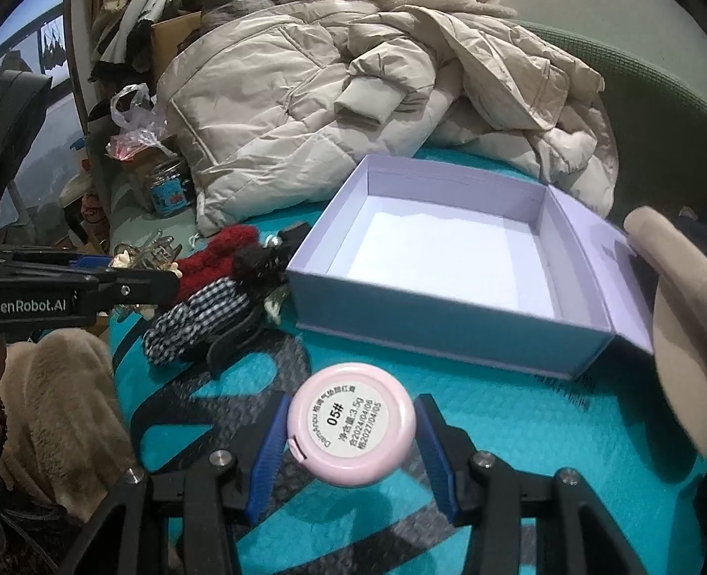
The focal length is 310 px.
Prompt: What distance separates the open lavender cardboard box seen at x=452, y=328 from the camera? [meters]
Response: Close to 0.189 meters.

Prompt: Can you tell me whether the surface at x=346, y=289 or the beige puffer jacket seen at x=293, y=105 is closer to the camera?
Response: It's the surface at x=346, y=289.

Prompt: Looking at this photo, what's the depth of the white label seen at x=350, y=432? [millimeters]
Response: About 99 millimeters.

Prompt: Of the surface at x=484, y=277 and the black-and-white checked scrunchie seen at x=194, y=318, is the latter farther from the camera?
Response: No

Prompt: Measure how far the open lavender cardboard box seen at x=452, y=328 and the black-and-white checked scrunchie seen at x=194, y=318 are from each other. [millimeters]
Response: Just about 183 millimeters.

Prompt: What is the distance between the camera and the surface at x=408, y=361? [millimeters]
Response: I'd estimate 207 millimeters.

